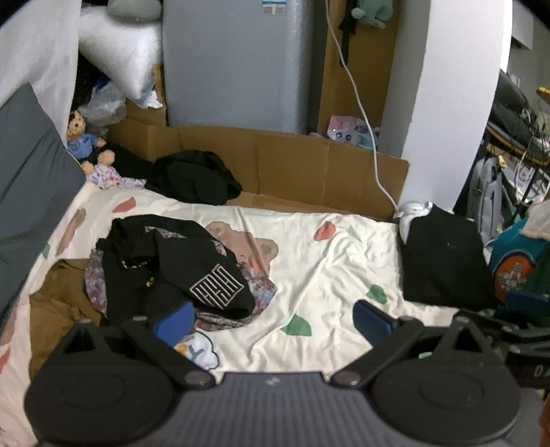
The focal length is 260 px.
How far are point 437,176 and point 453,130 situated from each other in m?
0.15

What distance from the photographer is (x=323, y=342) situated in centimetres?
46.1

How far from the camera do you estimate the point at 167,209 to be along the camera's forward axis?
71.3cm

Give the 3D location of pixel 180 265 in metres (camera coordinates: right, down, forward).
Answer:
(-0.188, 0.049, 0.492)

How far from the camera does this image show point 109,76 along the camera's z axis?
0.61 meters

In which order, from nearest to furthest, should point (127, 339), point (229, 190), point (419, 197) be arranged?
point (127, 339) → point (419, 197) → point (229, 190)

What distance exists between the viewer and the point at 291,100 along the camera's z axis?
0.68m

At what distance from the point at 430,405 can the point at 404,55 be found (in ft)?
2.87

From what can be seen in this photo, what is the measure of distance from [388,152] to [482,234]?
1.431ft

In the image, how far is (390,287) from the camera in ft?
1.77

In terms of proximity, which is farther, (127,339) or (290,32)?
(290,32)

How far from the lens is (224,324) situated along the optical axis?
468 mm

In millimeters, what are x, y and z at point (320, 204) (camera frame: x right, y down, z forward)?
(152, -119, 795)

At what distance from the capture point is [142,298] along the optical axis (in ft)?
1.50

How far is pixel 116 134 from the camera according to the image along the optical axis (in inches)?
30.79

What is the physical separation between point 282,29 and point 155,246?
659 millimetres

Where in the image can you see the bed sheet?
[330, 261]
